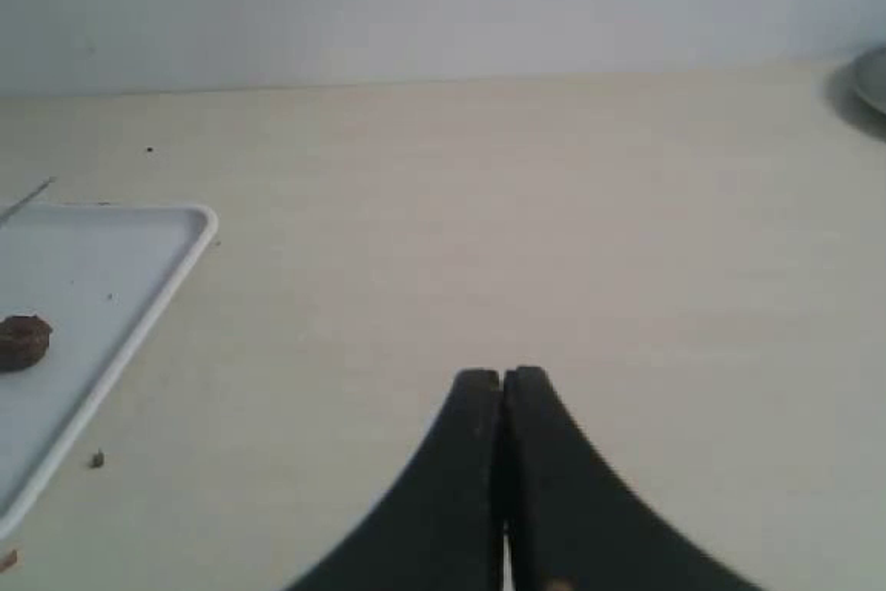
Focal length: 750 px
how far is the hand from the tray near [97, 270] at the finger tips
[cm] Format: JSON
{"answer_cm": 41.7}
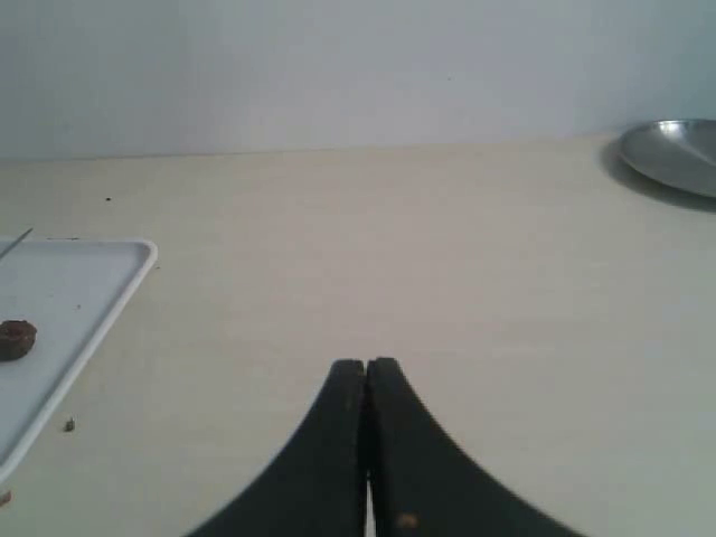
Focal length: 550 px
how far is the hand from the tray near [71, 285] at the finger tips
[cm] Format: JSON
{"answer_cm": 42.0}
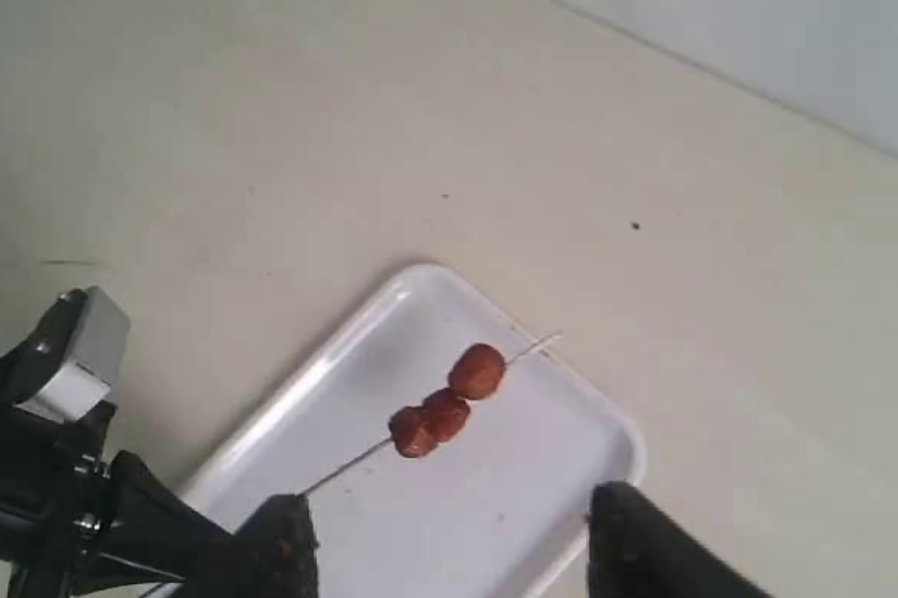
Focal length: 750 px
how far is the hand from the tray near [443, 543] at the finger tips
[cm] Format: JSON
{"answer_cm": 30.7}
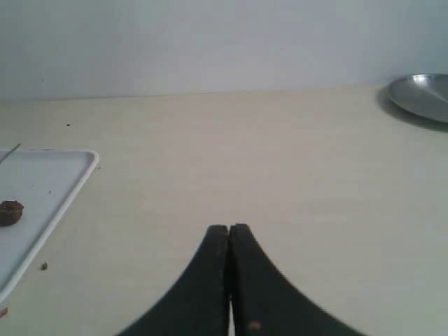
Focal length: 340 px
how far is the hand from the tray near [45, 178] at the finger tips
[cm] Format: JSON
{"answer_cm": 41.9}
